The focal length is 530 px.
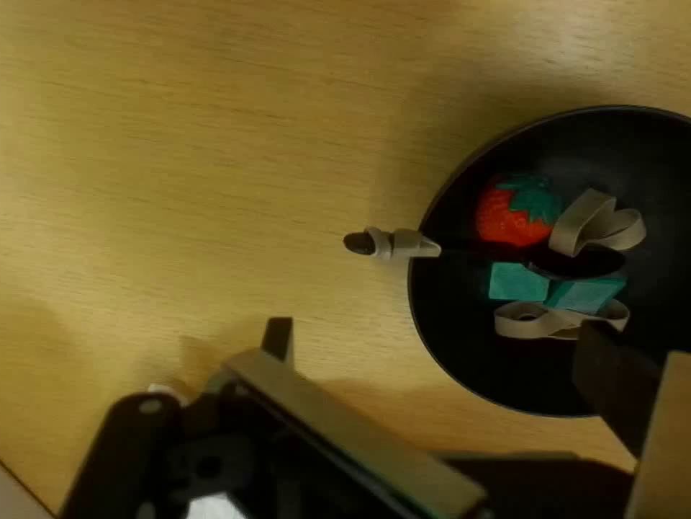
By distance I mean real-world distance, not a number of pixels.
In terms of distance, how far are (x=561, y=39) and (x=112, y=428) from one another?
0.28 m

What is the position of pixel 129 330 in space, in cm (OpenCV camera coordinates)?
(-15.9, 5.2, 38.6)

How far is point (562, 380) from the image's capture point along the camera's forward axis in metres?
0.31

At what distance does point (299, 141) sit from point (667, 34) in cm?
20.0

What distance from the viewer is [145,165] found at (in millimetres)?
327

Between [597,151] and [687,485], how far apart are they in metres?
0.25

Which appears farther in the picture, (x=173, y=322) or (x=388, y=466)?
(x=173, y=322)

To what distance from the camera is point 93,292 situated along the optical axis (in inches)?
14.71

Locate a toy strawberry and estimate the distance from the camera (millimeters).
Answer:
(515,215), 273 millimeters

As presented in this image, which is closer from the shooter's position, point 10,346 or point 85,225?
point 85,225

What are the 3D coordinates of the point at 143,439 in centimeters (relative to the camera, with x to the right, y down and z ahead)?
(-3.6, 3.2, 9.3)

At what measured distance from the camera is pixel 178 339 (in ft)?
1.26

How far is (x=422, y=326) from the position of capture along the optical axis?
0.919 feet

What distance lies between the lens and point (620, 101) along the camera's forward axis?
28.8cm

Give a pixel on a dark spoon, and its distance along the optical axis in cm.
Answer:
(403, 244), 24.1 cm

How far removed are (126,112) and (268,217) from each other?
0.340ft

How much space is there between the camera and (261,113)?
306mm

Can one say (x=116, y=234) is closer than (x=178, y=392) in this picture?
Yes

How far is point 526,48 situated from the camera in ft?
0.92
